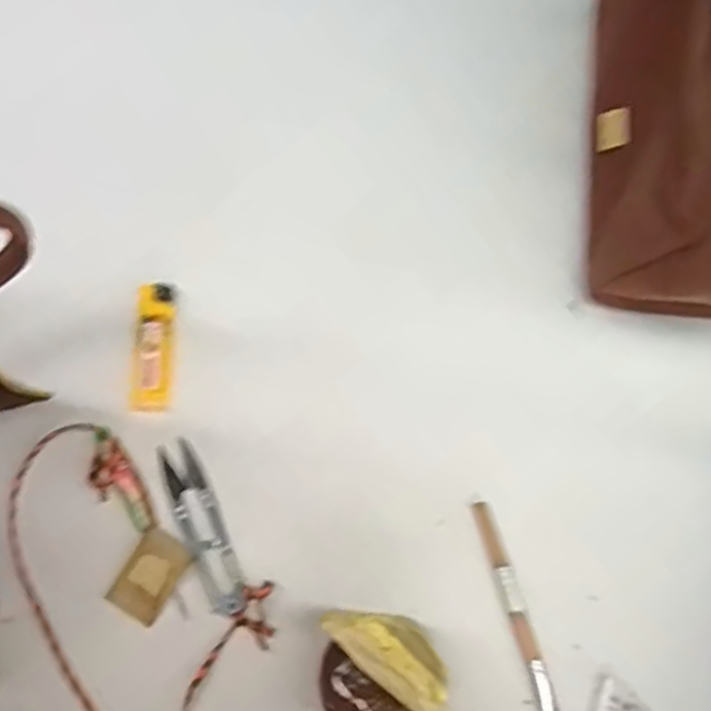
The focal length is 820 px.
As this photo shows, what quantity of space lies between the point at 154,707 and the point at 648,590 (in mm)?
278

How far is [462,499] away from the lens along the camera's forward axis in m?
0.486

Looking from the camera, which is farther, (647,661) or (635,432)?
(635,432)

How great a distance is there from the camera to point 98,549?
460 mm

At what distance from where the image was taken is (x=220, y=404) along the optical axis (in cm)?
49.9

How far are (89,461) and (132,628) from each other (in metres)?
0.097

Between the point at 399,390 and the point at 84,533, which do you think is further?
the point at 399,390

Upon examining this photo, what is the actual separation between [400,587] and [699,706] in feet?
0.566

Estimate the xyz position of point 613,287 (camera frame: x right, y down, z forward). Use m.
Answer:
(0.154, -0.040, 0.488)

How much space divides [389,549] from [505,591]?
68mm

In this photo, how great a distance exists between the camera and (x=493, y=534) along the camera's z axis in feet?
1.535

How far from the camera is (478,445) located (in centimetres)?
50.6

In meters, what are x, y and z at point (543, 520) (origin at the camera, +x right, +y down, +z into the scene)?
(0.111, 0.097, 0.484)

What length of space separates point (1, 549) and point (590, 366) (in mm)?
372

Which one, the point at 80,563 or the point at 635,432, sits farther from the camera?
the point at 635,432

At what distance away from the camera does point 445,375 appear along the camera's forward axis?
1.745 feet

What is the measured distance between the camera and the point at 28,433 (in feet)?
1.553

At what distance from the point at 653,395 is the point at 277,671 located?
286mm

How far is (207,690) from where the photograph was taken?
1.434ft

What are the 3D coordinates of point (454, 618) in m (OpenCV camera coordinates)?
(0.054, 0.145, 0.454)

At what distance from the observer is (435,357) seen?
0.538 meters
